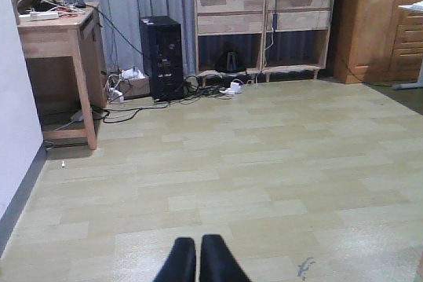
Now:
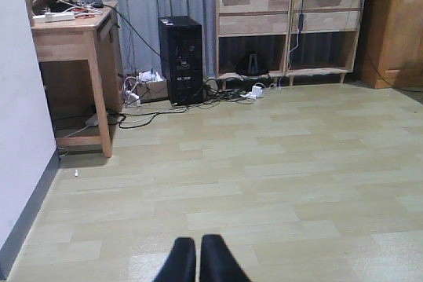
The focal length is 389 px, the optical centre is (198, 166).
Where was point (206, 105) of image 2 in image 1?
[187, 101]
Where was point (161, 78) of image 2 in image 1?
[143, 76]
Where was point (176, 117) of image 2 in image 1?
[158, 112]
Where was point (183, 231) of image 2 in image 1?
[165, 212]
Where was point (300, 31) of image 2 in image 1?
[275, 30]
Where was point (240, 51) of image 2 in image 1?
[219, 49]
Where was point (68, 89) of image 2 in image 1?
[53, 86]
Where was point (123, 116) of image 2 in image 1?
[107, 112]
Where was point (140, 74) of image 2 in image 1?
[123, 71]
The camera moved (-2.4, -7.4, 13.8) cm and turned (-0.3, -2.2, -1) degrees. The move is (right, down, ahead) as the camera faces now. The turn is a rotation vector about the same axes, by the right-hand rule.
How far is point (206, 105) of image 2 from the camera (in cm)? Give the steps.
Same point in image 1: (187, 101)
Lens distortion: small
Without the rotation = (187, 101) rotated by (0.3, 2.2, 1) degrees = (203, 99)
Shift in y = 99 − 105 = -6 px, too small to triangulate
Estimated depth ≈ 299.2 cm
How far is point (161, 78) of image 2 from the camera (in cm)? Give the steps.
Same point in image 1: (143, 76)
Lens distortion: small
Without the rotation = (143, 76) rotated by (0.3, 2.2, 1) degrees = (160, 73)
Shift in y = 73 − 78 = -5 px, too small to triangulate
Estimated depth ≈ 309.2 cm
